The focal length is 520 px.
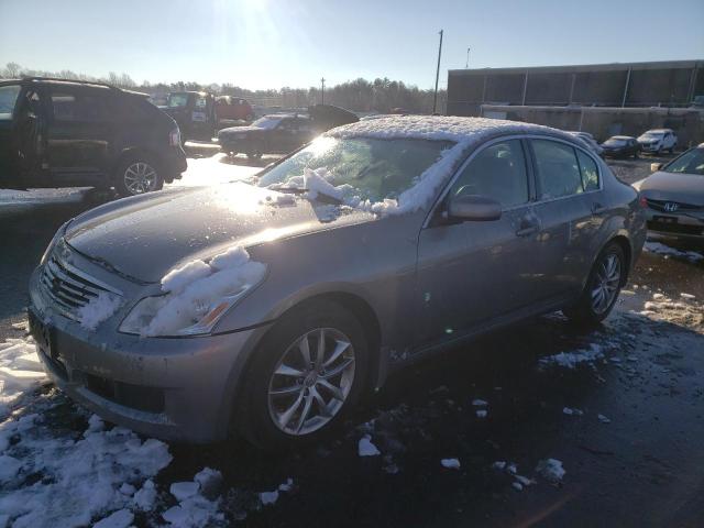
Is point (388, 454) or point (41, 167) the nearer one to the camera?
point (388, 454)

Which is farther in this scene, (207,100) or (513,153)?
(207,100)

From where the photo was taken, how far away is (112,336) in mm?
2252

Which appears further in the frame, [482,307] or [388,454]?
[482,307]

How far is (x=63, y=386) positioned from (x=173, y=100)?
75.0 ft

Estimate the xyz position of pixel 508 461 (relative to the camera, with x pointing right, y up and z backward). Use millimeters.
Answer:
(809, -1019, -2695)

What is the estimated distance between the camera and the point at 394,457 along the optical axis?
267cm

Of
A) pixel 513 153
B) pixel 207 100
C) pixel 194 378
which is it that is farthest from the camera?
pixel 207 100

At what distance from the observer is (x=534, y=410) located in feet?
10.5

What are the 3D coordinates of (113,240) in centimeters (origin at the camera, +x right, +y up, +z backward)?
(-124, 12, -272)

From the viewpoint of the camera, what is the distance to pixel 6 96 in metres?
7.60

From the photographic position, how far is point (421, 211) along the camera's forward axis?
3.03 m

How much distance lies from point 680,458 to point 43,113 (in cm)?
833

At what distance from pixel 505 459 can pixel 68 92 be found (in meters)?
7.92

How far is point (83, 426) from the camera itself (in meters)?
2.71

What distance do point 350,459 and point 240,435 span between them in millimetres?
570

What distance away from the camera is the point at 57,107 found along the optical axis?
24.9 ft

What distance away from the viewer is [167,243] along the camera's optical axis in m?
2.62

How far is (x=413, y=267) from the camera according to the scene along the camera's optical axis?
2.89m

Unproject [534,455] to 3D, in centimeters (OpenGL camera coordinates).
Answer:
(96, -101, -276)

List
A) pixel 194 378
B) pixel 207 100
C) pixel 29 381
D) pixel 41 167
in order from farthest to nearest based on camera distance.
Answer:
pixel 207 100
pixel 41 167
pixel 29 381
pixel 194 378

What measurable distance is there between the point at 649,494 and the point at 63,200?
30.0ft

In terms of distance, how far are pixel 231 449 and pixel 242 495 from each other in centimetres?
37
